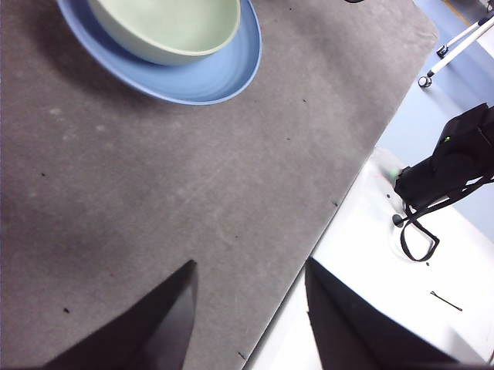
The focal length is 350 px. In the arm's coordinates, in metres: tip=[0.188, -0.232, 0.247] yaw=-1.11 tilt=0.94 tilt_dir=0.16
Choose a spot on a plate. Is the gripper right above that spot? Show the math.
Plate: at (209, 73)
Going straight down, the gripper lands at: (157, 341)
Error right in the image ≈ 0.012 m
Error up in the image ≈ 0.272 m
Image right, in the arm's axes = (cos(yaw), sin(yaw)) = (cos(-1.11), sin(-1.11)) = (0.445, -0.896)
Image up, in the arm's axes = (-sin(yaw), cos(yaw)) = (0.896, 0.445)
Move = error right · image right + error up · image up = 0.012 · (0.445, -0.896) + 0.272 · (0.896, 0.445) = (0.249, 0.110) m
Goal = tip + move = (0.188, -0.232) + (0.249, 0.110) = (0.437, -0.122) m
Distance to move = √(0.249² + 0.110²) = 0.272 m
Lined up (within 0.02 m)? 0.272 ≥ 0.02, so no
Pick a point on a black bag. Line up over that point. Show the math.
Black bag: at (451, 162)
Going straight down, the gripper lands at: (157, 341)
Error right in the image ≈ 0.306 m
Error up in the image ≈ 0.200 m
Image right, in the arm's axes = (cos(yaw), sin(yaw)) = (cos(-1.11), sin(-1.11)) = (0.445, -0.896)
Image up, in the arm's axes = (-sin(yaw), cos(yaw)) = (0.896, 0.445)
Move = error right · image right + error up · image up = 0.306 · (0.445, -0.896) + 0.200 · (0.896, 0.445) = (0.315, -0.185) m
Goal = tip + move = (0.188, -0.232) + (0.315, -0.185) = (0.503, -0.417) m
Distance to move = √(0.315² + (-0.185)²) = 0.365 m
Lined up already (within 0.02 m)? 0.365 ≥ 0.02, so no
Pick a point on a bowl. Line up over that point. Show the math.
Bowl: at (166, 26)
Going straight down, the gripper lands at: (157, 341)
Error right in the image ≈ -0.042 m (as if seen from straight overhead; perspective puts the point's pixel right of the landing spot)
Error up in the image ≈ 0.325 m
Image right, in the arm's axes = (cos(yaw), sin(yaw)) = (cos(-1.11), sin(-1.11)) = (0.445, -0.896)
Image up, in the arm's axes = (-sin(yaw), cos(yaw)) = (0.896, 0.445)
Move = error right · image right + error up · image up = -0.042 · (0.445, -0.896) + 0.325 · (0.896, 0.445) = (0.273, 0.182) m
Goal = tip + move = (0.188, -0.232) + (0.273, 0.182) = (0.461, -0.050) m
Distance to move = √(0.273² + 0.182²) = 0.328 m
Lined up already (within 0.02 m)? 0.328 ≥ 0.02, so no
